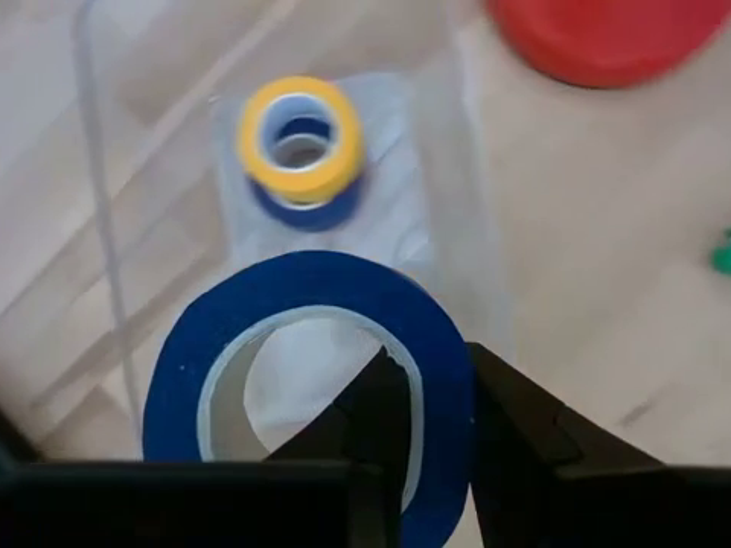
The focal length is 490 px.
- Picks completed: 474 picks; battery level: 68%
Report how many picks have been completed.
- 474 picks have been completed.
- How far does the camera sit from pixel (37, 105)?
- about 32.0 centimeters
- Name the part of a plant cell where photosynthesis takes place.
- The chloroplast
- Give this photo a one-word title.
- Tape
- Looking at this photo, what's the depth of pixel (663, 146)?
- about 28.9 centimeters
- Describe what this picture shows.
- A black gripper is by a large blue tape roll, with a smaller yellow roll and a smaller blue roll beyond it on a pale surface, a red round object at the top right and something green at the right edge.
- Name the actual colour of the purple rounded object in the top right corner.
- Red
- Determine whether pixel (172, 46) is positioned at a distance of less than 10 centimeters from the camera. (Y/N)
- N
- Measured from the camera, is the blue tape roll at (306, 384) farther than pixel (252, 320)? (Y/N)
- Y
